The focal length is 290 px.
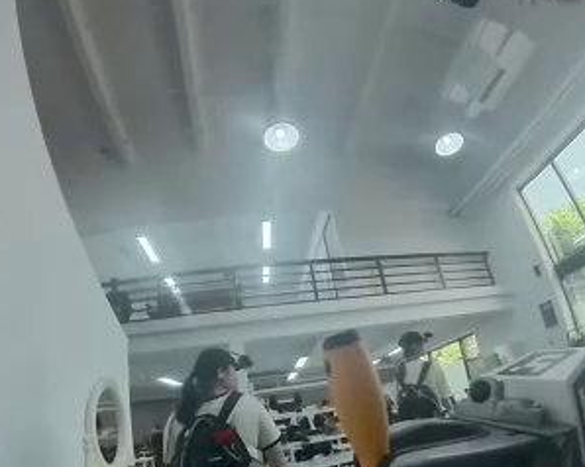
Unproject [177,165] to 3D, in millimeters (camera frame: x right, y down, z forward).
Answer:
(-1981, -1247, 5230)

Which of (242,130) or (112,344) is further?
(242,130)

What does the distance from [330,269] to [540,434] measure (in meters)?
5.426

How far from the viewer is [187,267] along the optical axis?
565.8cm

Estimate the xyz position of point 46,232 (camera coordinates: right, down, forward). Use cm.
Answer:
(-142.7, -9.7, 150.0)

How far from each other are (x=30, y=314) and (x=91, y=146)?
4.565 m

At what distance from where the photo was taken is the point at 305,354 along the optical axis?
5.137 m

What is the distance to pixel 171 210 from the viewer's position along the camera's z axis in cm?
543.2

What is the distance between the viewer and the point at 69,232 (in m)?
1.807

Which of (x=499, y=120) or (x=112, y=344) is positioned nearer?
(x=112, y=344)

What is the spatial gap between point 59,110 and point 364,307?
6080 millimetres

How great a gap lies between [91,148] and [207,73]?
7.525 feet

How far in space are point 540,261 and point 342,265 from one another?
3.830 m

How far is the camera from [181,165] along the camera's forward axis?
5.251 meters

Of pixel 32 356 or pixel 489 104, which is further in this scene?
pixel 489 104

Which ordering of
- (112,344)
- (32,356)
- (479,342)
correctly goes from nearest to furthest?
(32,356) → (112,344) → (479,342)

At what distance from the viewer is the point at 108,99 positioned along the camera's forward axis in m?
4.415

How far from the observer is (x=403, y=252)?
5.906 meters

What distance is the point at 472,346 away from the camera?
18.628ft

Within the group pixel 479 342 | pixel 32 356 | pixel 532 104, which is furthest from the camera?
pixel 479 342

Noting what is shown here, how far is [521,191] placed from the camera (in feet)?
17.897

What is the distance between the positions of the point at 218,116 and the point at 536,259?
6.202m

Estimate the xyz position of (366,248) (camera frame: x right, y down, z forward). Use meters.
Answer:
(1.444, 0.255, 5.840)
